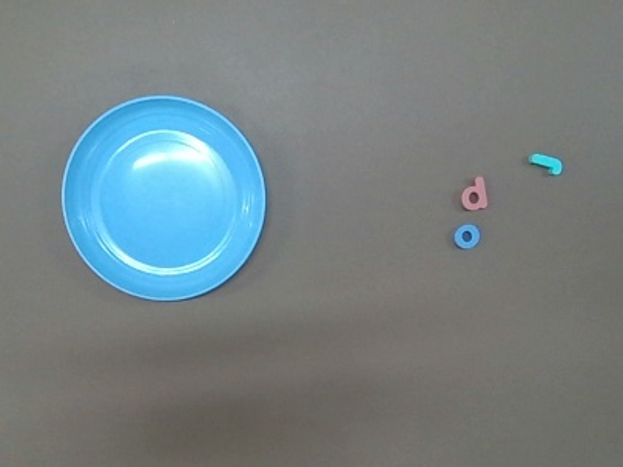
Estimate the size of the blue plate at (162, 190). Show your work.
Physical span: about 19.8 cm
Edges: (163, 96), (163, 299)
Apparent span = 299 - 96 = 203 px
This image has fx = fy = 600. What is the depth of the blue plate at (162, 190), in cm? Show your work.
Depth = focal length * physical span / apparent span = 600 * 19.8 / 203 = 58.5 cm
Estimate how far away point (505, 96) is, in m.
0.591
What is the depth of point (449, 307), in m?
0.623
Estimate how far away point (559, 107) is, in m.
0.592
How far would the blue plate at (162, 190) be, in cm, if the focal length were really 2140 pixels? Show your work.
Depth = focal length * physical span / apparent span = 2140 * 19.8 / 203 = 208.7 cm
